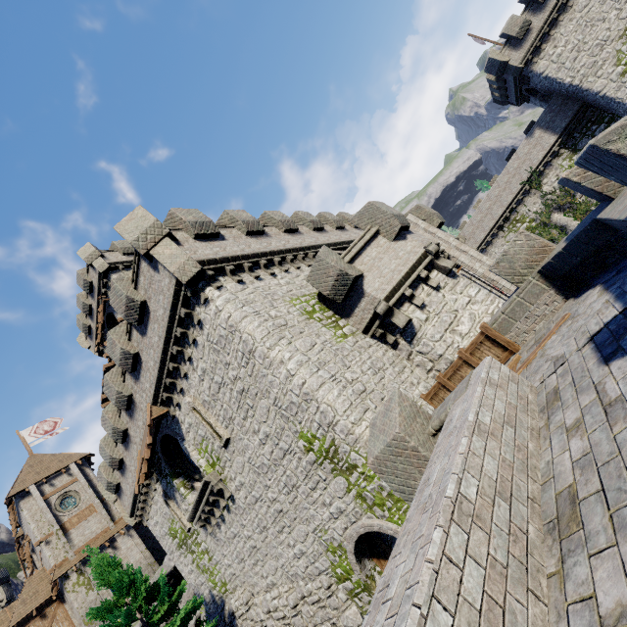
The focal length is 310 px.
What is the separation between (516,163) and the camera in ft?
108

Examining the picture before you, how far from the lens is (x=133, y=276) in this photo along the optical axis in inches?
525

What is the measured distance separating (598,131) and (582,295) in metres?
34.3

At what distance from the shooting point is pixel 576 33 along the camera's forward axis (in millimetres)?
26672

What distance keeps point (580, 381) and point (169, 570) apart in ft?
111

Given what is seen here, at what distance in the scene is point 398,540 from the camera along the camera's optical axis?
3.57 m

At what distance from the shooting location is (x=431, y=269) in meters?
13.2

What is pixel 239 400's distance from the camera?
472 inches

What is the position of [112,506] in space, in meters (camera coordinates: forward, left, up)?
(32.22, 20.69, -19.78)

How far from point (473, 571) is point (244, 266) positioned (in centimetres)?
1225

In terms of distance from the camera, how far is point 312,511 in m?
11.2

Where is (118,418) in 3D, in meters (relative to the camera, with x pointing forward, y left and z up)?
(17.80, 11.10, -5.98)

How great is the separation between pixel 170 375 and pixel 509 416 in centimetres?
1338

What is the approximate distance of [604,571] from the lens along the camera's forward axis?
246 cm

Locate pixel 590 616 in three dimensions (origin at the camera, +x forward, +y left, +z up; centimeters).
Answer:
(231, -204, -224)

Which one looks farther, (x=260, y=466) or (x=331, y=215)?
(x=331, y=215)

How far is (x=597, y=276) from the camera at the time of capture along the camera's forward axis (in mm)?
7520

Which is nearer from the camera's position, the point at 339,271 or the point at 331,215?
the point at 339,271

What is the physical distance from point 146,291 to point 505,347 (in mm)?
13286

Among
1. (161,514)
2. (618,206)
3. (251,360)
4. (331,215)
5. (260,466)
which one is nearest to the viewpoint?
(618,206)

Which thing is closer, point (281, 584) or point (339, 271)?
point (339, 271)

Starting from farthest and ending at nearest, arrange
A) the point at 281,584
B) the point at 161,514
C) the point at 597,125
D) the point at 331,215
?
the point at 597,125 > the point at 331,215 > the point at 161,514 > the point at 281,584

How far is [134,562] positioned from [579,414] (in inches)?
1531
